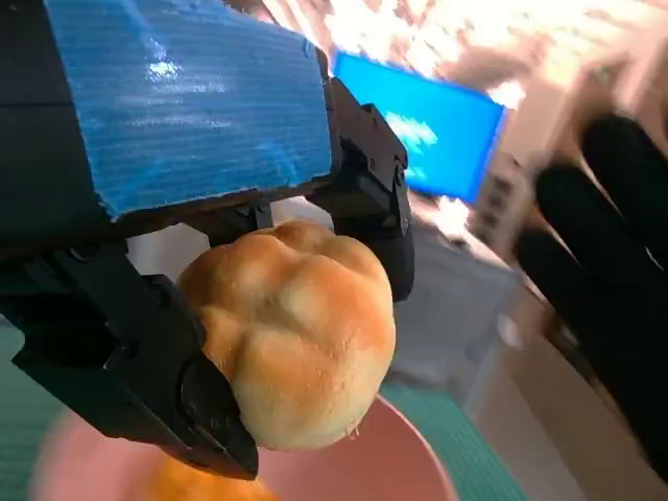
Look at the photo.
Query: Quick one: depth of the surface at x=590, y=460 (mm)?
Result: ~1849 mm.
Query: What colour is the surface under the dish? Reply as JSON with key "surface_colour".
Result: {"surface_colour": "green"}
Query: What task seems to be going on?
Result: A gripper is picking up or placing a bread roll over a pink dish.
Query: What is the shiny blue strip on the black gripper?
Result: Blue tape
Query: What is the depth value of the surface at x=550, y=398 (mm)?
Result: ~2335 mm.
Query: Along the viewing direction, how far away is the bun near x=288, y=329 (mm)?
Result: ~107 mm.
